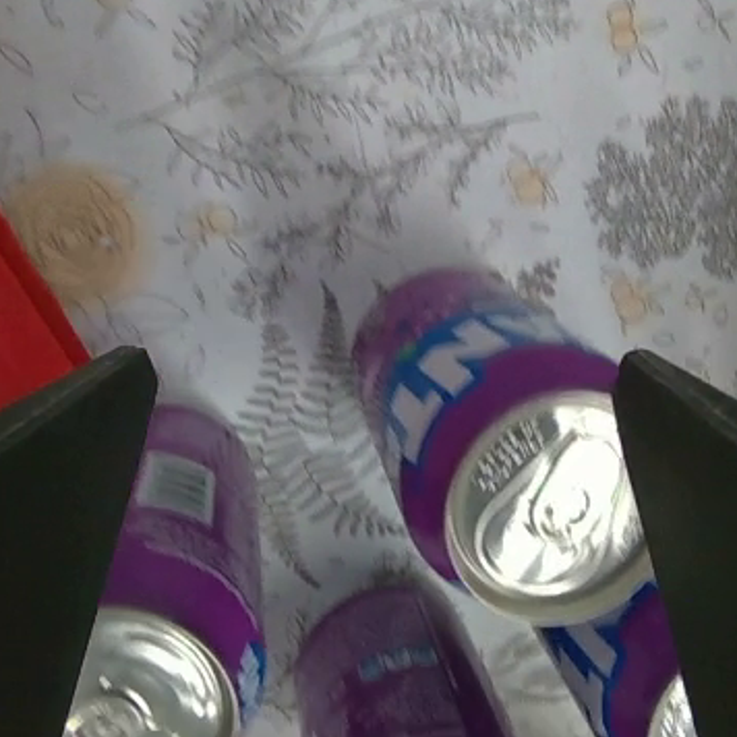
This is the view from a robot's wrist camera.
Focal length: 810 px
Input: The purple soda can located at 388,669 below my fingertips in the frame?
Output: yes
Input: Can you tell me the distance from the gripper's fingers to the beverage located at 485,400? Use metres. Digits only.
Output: 0.035
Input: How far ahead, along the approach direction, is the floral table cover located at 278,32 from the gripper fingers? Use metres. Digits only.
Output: 0.140
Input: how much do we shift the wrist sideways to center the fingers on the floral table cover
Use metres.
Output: 0.035 to the left
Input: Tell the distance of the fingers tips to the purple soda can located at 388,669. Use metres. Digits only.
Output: 0.143
